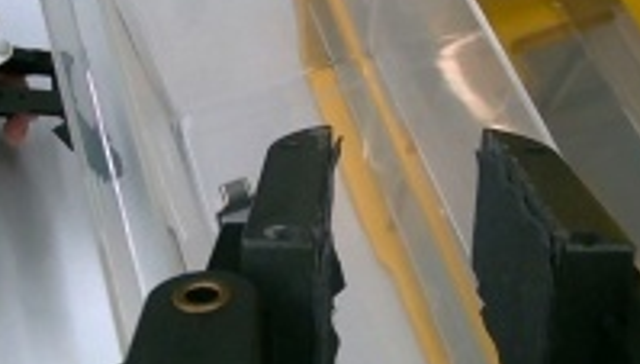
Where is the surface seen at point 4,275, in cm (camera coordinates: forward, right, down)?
(41.3, -18.2, 5.3)

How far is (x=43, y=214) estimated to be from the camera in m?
0.429

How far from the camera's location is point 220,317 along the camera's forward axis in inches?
2.67

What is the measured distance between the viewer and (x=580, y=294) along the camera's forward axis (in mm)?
74

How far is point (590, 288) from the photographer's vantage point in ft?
0.243

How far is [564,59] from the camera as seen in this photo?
0.238 metres

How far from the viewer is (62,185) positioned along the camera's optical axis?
435mm

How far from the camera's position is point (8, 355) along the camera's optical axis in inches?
15.58

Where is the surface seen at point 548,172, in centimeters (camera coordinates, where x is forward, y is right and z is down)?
(9.0, 3.0, -0.1)

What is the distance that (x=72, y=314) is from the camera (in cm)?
40.5

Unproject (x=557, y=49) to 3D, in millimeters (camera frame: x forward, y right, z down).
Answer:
(237, 82, -46)

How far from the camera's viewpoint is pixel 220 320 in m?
0.067
